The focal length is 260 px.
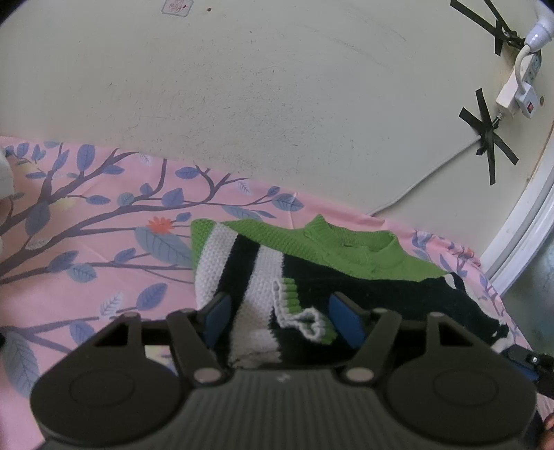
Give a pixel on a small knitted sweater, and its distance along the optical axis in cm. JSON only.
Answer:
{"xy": [310, 266], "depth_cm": 21.4}

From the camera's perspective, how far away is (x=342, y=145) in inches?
12.42

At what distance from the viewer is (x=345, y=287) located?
0.642 ft

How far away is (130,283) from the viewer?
5.96 inches

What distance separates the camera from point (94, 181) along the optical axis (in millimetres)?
224

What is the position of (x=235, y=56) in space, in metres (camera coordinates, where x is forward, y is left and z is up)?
(0.232, 0.054, 0.199)

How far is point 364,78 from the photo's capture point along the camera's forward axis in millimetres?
263

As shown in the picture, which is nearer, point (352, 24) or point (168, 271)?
point (168, 271)

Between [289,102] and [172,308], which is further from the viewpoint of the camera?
[289,102]

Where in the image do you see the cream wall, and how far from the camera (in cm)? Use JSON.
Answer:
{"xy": [277, 104], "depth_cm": 27.4}

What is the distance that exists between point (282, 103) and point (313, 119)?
4.3 cm

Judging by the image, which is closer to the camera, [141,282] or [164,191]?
[141,282]

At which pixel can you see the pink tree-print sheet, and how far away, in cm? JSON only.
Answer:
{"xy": [87, 276], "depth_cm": 13.7}

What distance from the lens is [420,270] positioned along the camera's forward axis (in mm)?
317

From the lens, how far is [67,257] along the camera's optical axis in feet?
0.455

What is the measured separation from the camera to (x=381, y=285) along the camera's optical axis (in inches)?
8.76

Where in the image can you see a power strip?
[508,98]

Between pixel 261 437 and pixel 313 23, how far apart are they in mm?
334

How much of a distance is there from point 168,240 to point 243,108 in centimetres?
17.3

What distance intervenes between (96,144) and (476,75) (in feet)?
1.839

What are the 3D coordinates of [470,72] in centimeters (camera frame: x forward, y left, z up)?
(25.6, -28.5, 25.0)
